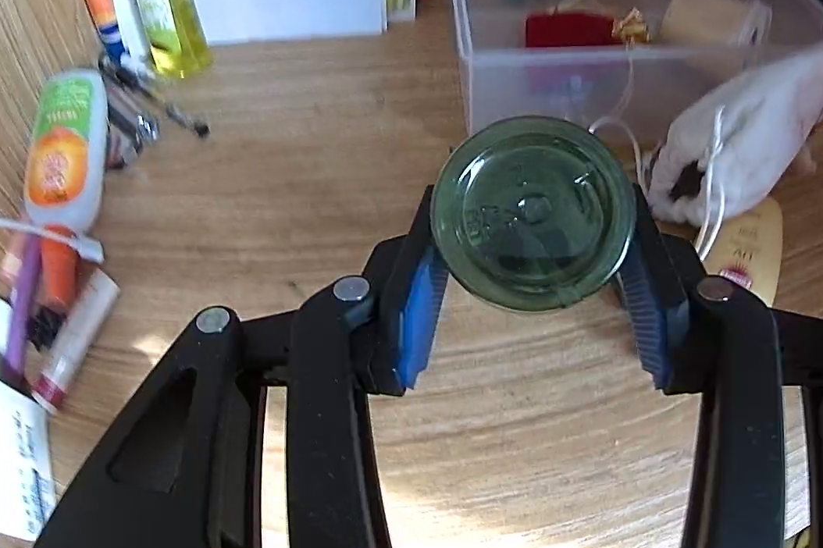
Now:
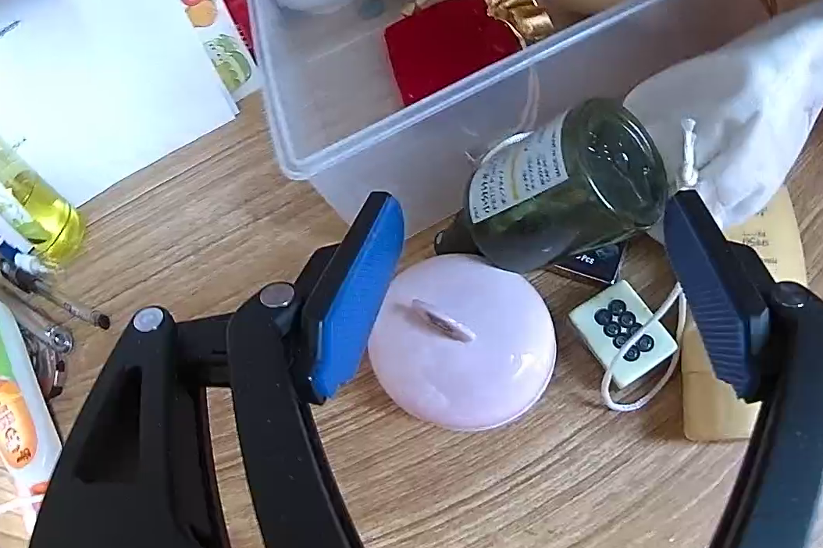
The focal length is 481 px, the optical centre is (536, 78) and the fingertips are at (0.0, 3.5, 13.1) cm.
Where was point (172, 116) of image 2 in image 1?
[328, 10]
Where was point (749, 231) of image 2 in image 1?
[746, 230]
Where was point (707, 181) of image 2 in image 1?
[722, 156]
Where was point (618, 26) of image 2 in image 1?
[708, 62]
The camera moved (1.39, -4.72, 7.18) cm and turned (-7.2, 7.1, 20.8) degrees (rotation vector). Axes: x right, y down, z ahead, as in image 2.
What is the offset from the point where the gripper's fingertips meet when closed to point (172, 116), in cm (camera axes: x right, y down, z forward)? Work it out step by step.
Match in image 1: (328, 10)
Lens distortion: too large to triangulate
Estimated depth: about 21.7 cm
Right of the camera: about -20.9 cm
Down from the camera: about 2.2 cm
From the fingertips = (right, down, depth) - fingertips = (-20.9, 2.2, 21.7) - (0.0, 3.5, 13.1) = (-20.9, -1.3, 8.6) cm
If I closed now, would that point be between the fingertips? no
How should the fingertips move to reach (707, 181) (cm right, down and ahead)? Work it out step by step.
Match in image 1: (722, 156)
Lens distortion: small
Corrected for the turn = (722, 156) rotated by (7.2, -7.1, -20.8) degrees = (661, 37)
Shift in y = 37 - 181 = -144 px
Pixels from centre = 37 - 78 = -41 px
Depth = (focal length * move down - pixels from centre * move ahead) / shift = (481 * (-4.72) - (-41) * 7.18) / (-144) = (-2270.32 - (-294.38)) / (-144) = -1975.94 / (-144) = 13.7 cm
Right of the camera: about 5.3 cm
Down from the camera: about 3.2 cm
From the fingertips = (right, down, depth) - fingertips = (5.3, 3.2, 13.7) - (0.0, 3.5, 13.1) = (5.3, -0.3, 0.6) cm
If I closed now, would that point be between the fingertips? no
